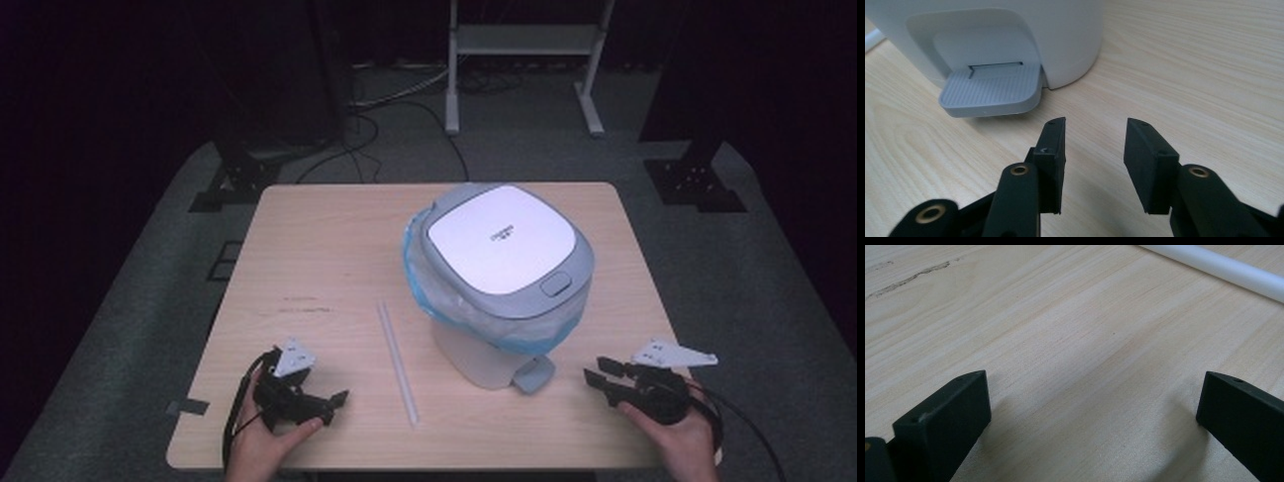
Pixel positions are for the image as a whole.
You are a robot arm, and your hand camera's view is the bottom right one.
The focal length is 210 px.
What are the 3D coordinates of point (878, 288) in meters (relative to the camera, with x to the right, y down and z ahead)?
(-0.122, -0.046, 0.132)

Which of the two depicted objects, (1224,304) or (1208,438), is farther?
(1224,304)

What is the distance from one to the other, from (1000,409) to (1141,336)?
8.1cm

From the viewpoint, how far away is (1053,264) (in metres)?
0.143

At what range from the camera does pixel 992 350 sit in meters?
0.113

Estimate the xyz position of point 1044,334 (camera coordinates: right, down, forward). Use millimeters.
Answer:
(-16, -16, 118)

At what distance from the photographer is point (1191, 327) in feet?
0.393

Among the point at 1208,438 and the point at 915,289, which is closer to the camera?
the point at 1208,438

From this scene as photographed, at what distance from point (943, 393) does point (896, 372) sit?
0.065 metres

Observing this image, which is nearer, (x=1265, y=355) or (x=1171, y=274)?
(x=1265, y=355)

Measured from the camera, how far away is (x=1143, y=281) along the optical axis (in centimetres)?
13.6

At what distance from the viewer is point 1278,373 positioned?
0.107m

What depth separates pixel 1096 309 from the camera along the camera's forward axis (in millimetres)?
125

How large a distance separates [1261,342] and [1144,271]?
7.9 centimetres

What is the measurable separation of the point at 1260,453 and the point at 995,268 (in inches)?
6.30

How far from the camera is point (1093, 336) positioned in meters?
0.117

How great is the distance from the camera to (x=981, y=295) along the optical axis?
0.428ft
